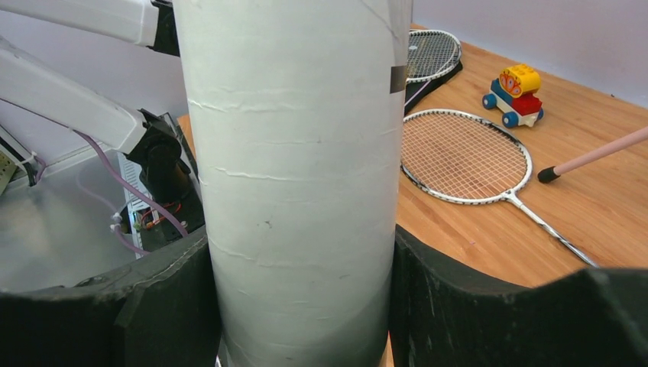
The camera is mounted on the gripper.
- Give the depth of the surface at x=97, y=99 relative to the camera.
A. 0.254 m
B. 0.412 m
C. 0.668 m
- B
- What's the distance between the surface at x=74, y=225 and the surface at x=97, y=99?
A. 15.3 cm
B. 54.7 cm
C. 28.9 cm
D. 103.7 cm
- C
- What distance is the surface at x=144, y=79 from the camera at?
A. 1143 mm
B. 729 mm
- B
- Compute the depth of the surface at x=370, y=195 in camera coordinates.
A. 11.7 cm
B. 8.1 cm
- B
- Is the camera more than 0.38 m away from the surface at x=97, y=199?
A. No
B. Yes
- B
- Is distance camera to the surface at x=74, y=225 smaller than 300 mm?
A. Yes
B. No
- B
